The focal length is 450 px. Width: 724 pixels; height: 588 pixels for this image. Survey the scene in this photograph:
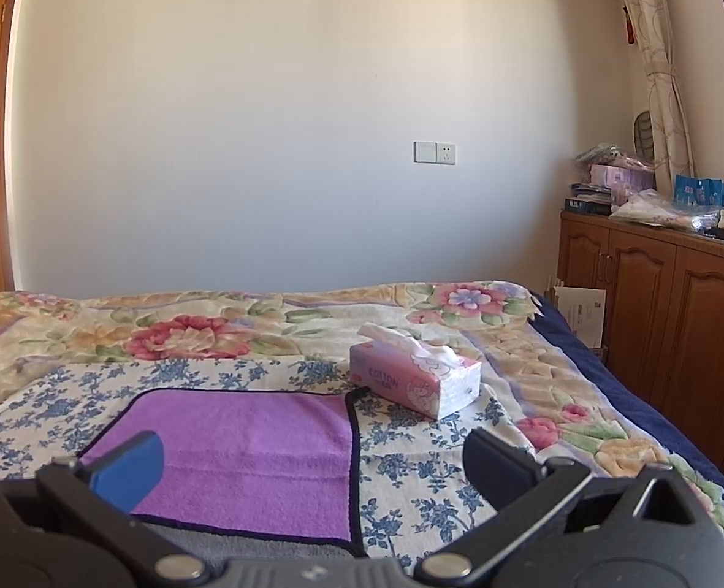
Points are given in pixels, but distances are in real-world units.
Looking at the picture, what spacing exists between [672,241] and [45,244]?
2.52m

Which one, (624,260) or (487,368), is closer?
(487,368)

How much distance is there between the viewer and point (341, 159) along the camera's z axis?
1804 millimetres

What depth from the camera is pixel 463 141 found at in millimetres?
1819

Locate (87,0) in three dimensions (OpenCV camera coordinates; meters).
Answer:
(-1.223, -1.420, 1.508)

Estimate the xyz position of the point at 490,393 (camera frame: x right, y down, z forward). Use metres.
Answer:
(0.176, 0.131, 0.587)

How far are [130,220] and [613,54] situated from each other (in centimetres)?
240.2

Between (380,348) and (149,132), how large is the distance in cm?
163.1

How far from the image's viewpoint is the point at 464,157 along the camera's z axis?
1834mm

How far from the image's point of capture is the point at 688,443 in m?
0.52

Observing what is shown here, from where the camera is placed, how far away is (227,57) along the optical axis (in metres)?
1.66

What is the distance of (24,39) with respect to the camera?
149.9 centimetres

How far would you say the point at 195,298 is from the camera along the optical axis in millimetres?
1079

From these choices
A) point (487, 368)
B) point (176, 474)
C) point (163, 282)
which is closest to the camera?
point (176, 474)

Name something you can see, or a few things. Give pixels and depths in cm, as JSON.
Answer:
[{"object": "towel", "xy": [246, 458], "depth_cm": 42.2}]

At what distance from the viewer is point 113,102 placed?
1.65 m

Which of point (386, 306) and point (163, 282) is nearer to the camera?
point (386, 306)

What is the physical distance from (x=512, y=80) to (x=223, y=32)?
4.101ft
